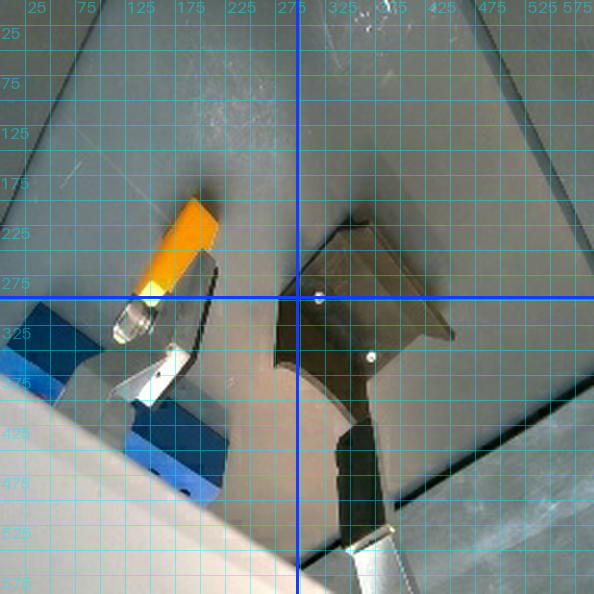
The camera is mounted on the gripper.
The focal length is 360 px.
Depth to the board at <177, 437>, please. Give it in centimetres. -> I'd say 38.6cm.
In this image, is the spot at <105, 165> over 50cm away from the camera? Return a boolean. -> false
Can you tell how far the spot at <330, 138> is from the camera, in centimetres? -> 28.1cm or so.
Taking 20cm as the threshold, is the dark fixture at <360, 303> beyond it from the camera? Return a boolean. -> true
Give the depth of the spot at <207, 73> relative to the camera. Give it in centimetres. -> 26.2cm from the camera.
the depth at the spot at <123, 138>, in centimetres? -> It's roughly 28.2cm from the lens.
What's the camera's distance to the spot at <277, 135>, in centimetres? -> Looks like 28.0cm.
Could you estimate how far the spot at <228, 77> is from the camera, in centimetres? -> 26.3cm, roughly.
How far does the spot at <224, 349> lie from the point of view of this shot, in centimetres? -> Somewhere near 37.3cm.
